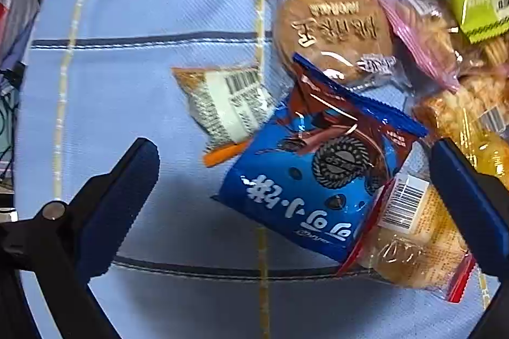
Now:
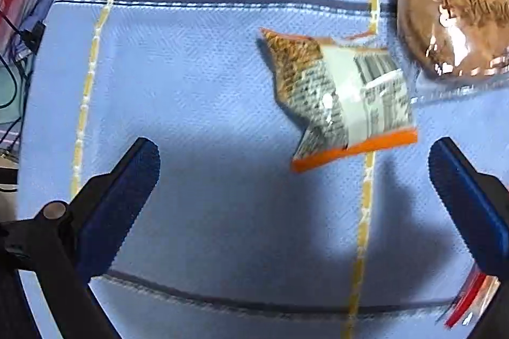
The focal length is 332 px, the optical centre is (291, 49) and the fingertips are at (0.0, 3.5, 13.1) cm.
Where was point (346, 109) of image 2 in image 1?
[221, 114]
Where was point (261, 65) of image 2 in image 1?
[177, 89]
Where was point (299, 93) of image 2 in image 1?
[196, 107]
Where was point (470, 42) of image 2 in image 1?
[330, 56]
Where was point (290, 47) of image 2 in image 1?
[186, 76]
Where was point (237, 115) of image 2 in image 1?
[164, 128]
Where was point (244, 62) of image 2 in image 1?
[166, 87]
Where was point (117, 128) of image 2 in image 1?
[83, 142]
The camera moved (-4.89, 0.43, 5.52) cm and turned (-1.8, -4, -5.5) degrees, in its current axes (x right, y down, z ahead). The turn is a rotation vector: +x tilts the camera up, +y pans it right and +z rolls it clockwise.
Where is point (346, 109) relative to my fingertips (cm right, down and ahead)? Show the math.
Match in image 1: (221, 114)
Lens distortion: small
Corrected for the turn = (221, 114) rotated by (1.8, 4, 5.5) degrees = (240, 97)
Parallax in x = 240 − 346 = -106 px
Pixels from centre = 240 − 291 = -51 px
Depth = (focal length × move right − pixels from centre × move ahead) ÷ parallax = (332 × (-4.89) − (-51) × 5.52) ÷ (-106) = (-1623.48 − (-281.52)) ÷ (-106) = -1341.96 ÷ (-106) = 12.7 cm
Right of the camera = (x − centre x) × depth ÷ focal length = (346 − 291) × 12.7 ÷ 332 = 2.1 cm
Down from the camera = (y − centre y) × depth ÷ focal length = (109 − 49) × 12.7 ÷ 332 = 2.3 cm
Offset = (right, down, depth) − fingertips = (2.1, 2.3, 12.7) − (0.0, 3.5, 13.1) = (2.1, -1.2, -0.4) cm
If I closed now, would that point be between the fingertips? maybe
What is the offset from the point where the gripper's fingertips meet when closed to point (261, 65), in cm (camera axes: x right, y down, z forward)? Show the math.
Match in image 1: (177, 89)
Lens distortion: too large to triangulate
Estimated depth ≈ 16.5 cm
Right of the camera = (x − centre x) × depth ÷ focal length = (261 − 291) × 16.5 ÷ 332 = -1.5 cm
Down from the camera = (y − centre y) × depth ÷ focal length = (65 − 49) × 16.5 ÷ 332 = 0.8 cm
Offset = (right, down, depth) − fingertips = (-1.5, 0.8, 16.5) − (0.0, 3.5, 13.1) = (-1.5, -2.7, 3.4) cm
If I closed now, would that point be between the fingertips? no
